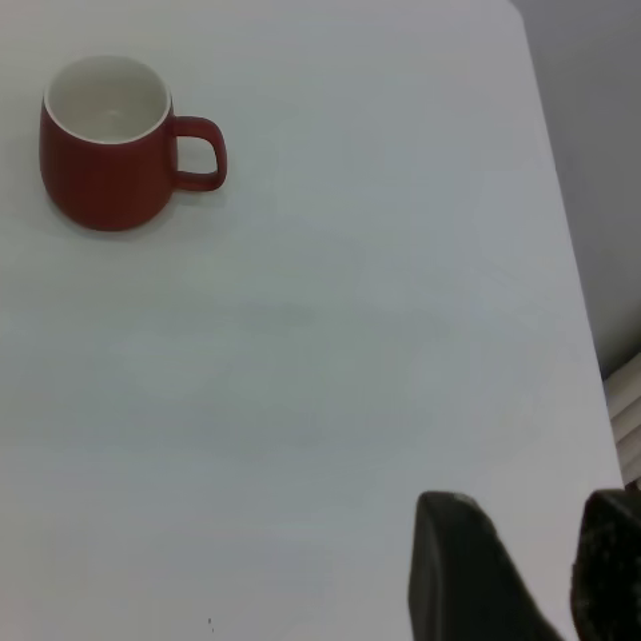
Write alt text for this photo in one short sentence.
A dark red mug with a white interior sits on a white table, with black gripper fingers in the lower right.
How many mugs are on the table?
Just one mug
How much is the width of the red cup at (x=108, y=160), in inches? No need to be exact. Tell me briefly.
About 4 inches.
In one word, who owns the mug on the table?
Unknown
